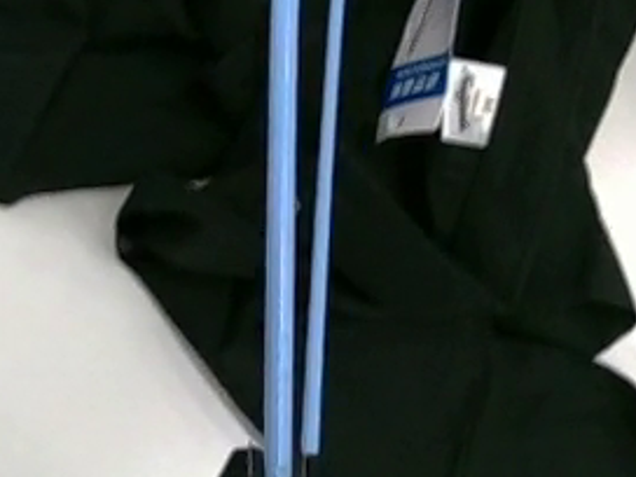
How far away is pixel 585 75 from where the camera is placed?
16.96 inches

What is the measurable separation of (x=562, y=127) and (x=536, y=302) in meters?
0.076

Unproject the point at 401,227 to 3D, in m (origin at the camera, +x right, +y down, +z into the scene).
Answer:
(0.034, -0.004, 0.376)

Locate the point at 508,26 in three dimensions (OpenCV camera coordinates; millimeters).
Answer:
(77, -85, 385)

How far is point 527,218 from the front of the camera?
392 mm

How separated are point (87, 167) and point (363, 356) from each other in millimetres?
156

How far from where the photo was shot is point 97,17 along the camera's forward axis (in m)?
0.424

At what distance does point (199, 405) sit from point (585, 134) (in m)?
0.226

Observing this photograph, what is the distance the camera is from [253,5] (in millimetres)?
421

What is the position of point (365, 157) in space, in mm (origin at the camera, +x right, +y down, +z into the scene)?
(20, -33, 393)

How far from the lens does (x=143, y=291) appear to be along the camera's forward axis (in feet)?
1.405

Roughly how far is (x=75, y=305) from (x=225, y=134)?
0.347 feet

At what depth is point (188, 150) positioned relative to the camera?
0.437m

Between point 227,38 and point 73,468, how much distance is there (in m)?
0.208

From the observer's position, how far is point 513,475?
1.275 ft

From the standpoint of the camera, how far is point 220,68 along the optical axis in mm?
416

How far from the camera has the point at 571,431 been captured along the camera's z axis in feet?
1.302

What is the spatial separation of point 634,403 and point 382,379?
4.45 inches
